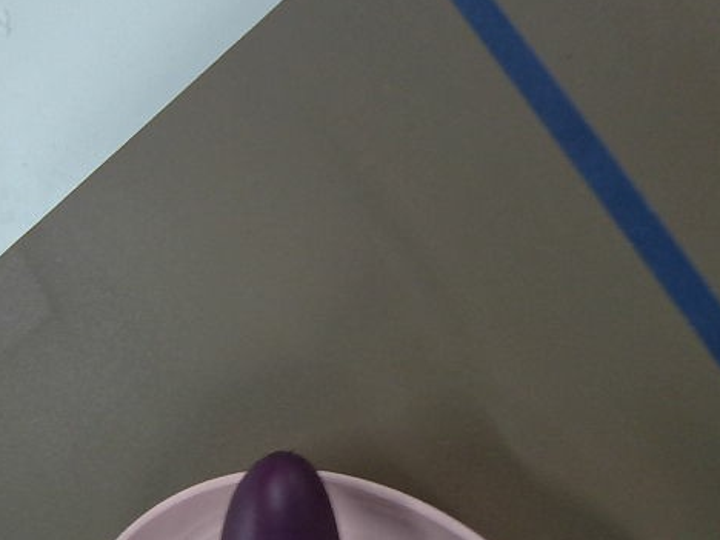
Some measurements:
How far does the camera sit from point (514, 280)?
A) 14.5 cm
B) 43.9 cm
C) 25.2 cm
C)
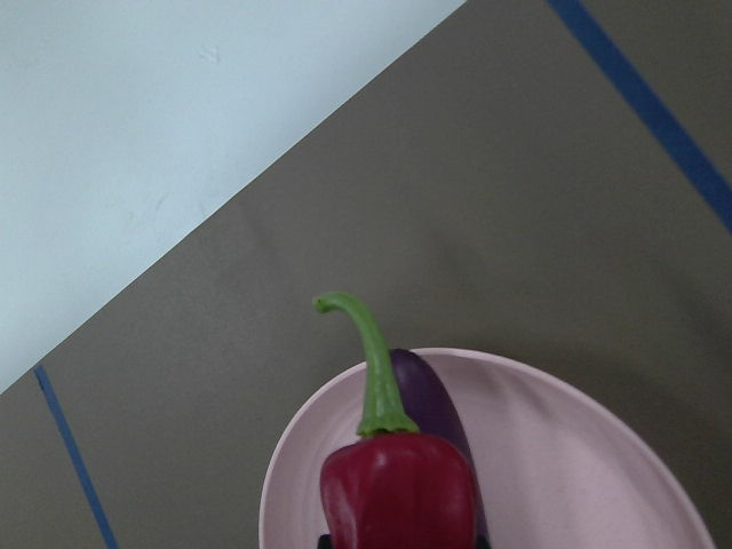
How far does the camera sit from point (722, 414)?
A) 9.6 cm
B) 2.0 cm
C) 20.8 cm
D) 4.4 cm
C)
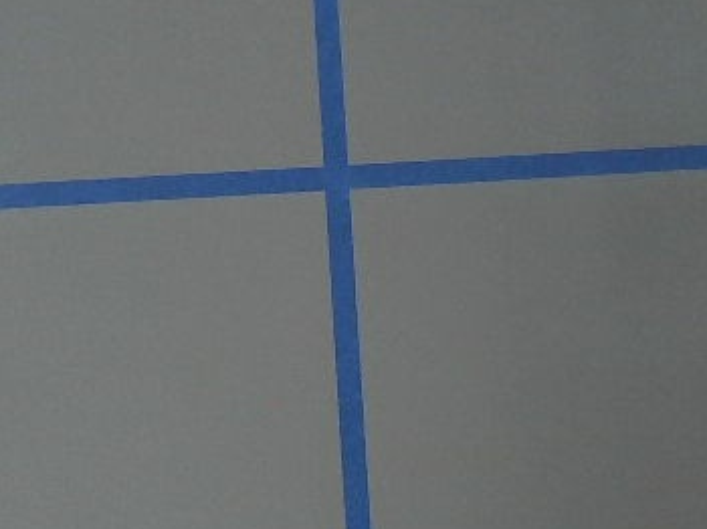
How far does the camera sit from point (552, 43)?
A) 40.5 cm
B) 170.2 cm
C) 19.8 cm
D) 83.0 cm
A)
